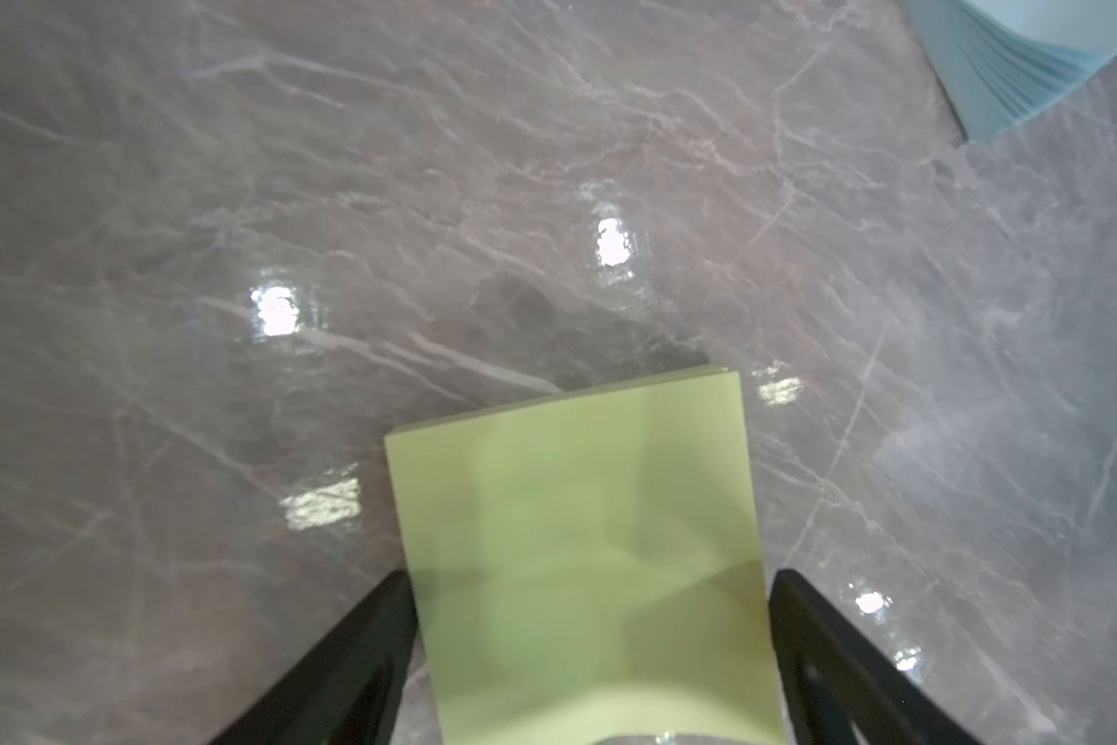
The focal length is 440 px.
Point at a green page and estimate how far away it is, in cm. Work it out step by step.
Location: (577, 504)
Opposite edges: (417, 598), (760, 553)
Size in the image = sqrt((760 - 417)^2 + (598 - 553)^2) = 346 px
True size: about 7.3 cm
Distance from the camera = focal length * true size / size in the image = 440 * 7.3 / 346 = 9.3 cm
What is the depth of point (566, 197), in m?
0.101
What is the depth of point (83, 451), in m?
0.088
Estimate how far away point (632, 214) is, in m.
0.104
